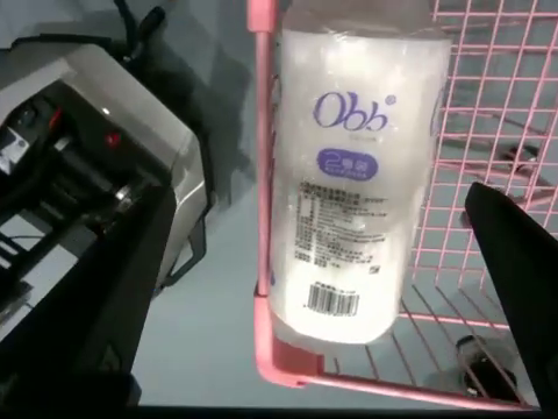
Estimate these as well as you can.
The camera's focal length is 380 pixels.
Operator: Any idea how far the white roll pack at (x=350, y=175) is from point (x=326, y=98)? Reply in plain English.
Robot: The Euclidean distance from the white roll pack at (x=350, y=175) to point (x=326, y=98) measures 3.4 cm.
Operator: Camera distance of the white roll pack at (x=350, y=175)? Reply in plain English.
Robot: The camera sees the white roll pack at (x=350, y=175) at a depth of 16.5 cm.
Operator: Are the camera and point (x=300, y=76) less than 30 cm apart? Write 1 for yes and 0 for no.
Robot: 1
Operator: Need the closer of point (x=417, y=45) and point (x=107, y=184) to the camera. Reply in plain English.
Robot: Comparing how far point (x=417, y=45) and point (x=107, y=184) are from the camera, the nearer is point (x=417, y=45).
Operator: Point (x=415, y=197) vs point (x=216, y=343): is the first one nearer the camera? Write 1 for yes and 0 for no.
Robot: 1
